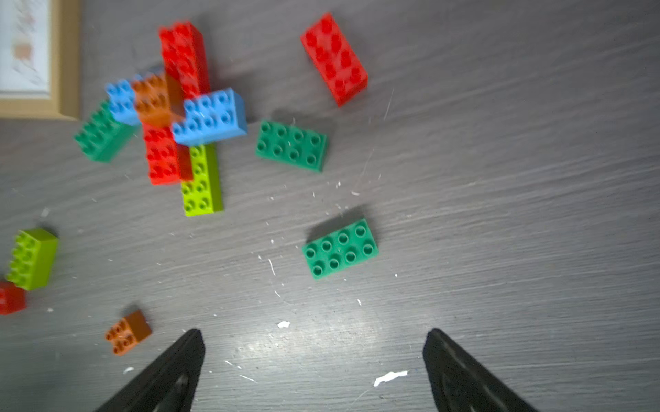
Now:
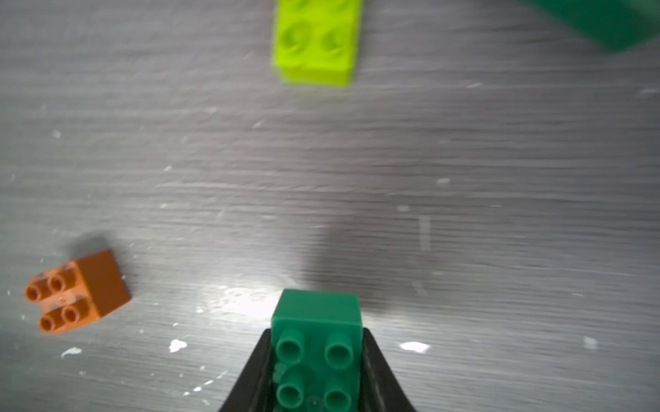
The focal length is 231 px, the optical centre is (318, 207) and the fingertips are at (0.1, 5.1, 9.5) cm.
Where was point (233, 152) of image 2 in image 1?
[184, 250]
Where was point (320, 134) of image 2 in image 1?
[218, 233]
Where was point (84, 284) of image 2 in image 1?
[129, 328]
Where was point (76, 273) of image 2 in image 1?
[125, 323]
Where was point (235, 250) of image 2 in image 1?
[194, 295]
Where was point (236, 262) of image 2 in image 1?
[196, 301]
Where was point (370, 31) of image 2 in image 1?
[226, 186]
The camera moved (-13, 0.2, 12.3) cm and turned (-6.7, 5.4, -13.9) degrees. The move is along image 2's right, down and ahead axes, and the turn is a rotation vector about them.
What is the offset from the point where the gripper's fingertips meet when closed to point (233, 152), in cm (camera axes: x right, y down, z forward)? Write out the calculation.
Match in image 1: (184, 250)
Lens distortion: small
With the camera's turn undone = (184, 250) rotated by (6.7, -5.4, 13.9) degrees = (151, 187)
Disparity in x = 151 − 233 = -82 px
Pixels from centre = 151 − 318 = -167 px
Depth = (focal length × move right − pixels from centre × move ahead) / disparity = (231 × (-13) − (-167) × 12.3) / (-82) = (-3003 − (-2054.1)) / (-82) = -948.9 / (-82) = 11.6 cm
Right of the camera ≈ -4.2 cm
Down from the camera ≈ -2.6 cm
Offset = (right, down, depth) − fingertips = (-4.2, -2.6, 11.6) − (0.1, 5.1, 9.5) = (-4.3, -7.7, 2.1) cm
Between the fingers? no
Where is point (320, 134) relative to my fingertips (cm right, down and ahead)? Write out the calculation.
Match in image 1: (218, 233)
Lens distortion: small
With the camera's turn undone = (218, 233) rotated by (6.7, -5.4, 13.9) degrees = (191, 178)
Disparity in x = 191 − 320 = -129 px
Pixels from centre = 191 − 318 = -127 px
Depth = (focal length × move right − pixels from centre × move ahead) / disparity = (231 × (-13) − (-127) × 12.3) / (-129) = (-3003 − (-1562.1)) / (-129) = -1440.9 / (-129) = 11.2 cm
Right of the camera ≈ 0.1 cm
Down from the camera ≈ -3.3 cm
Offset = (right, down, depth) − fingertips = (0.1, -3.3, 11.2) − (0.1, 5.1, 9.5) = (0.0, -8.4, 1.7) cm
Between the fingers? no
